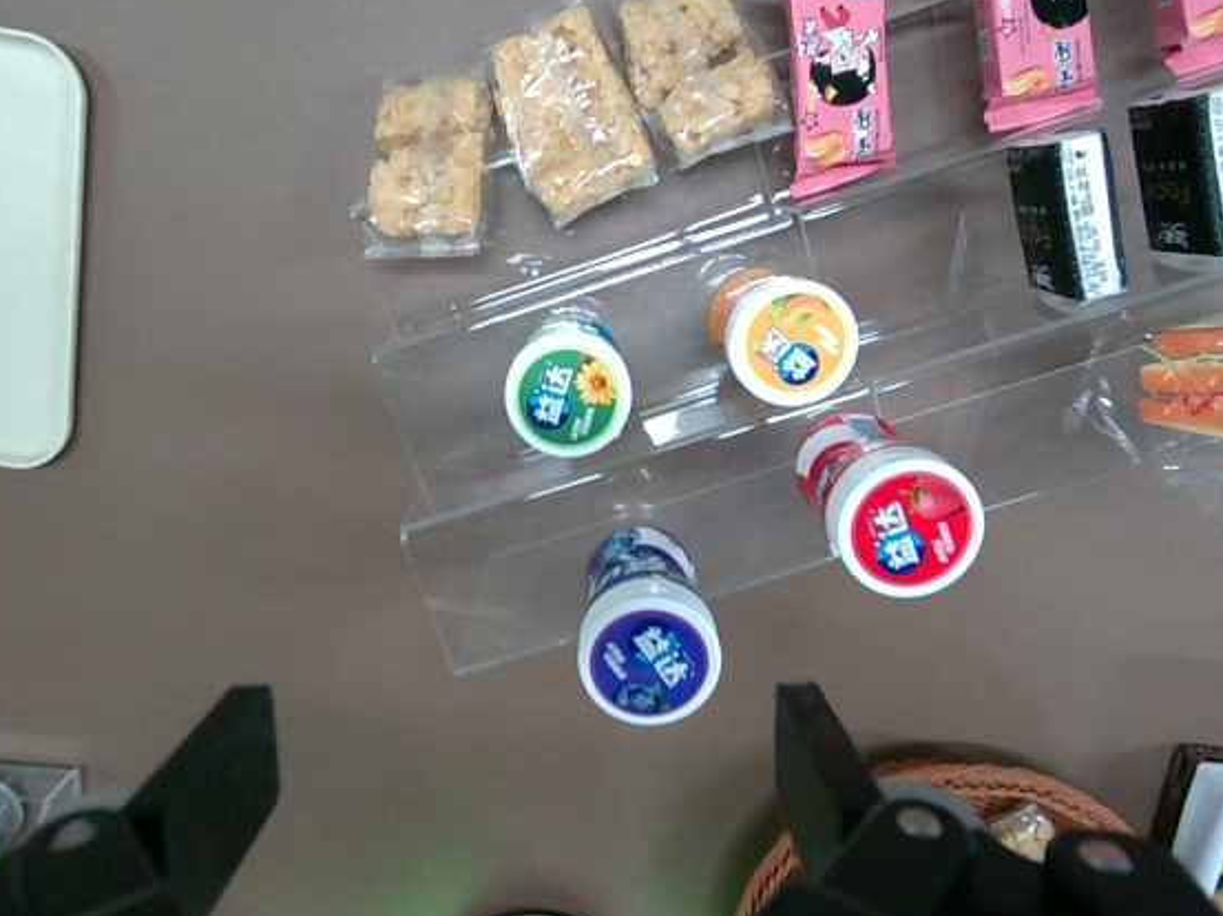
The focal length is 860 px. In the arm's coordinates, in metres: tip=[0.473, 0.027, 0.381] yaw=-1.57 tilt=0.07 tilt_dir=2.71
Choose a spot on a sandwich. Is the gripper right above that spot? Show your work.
Sandwich: at (1213, 381)
Where the gripper would land: (581, 427)
Gap right in the picture ~ 0.264 m
Gap up in the picture ~ 0.018 m
Picture right, in the arm's axes = (cos(yaw), sin(yaw)) = (cos(-1.57), sin(-1.57)) = (0.001, -1.000)
Picture up, in the arm's axes = (-sin(yaw), cos(yaw)) = (1.000, 0.001)
Move = gap right * picture right + gap up * picture up = 0.264 * (0.001, -1.000) + 0.018 * (1.000, 0.001) = (0.018, -0.264) m
Goal = tip + move = (0.473, 0.027) + (0.018, -0.264) = (0.491, -0.237) m
Distance to move = sqrt(0.018**2 + (-0.264)**2) = 0.265 m
Lined up (within 0.02 m)? 0.265 >= 0.02, so no
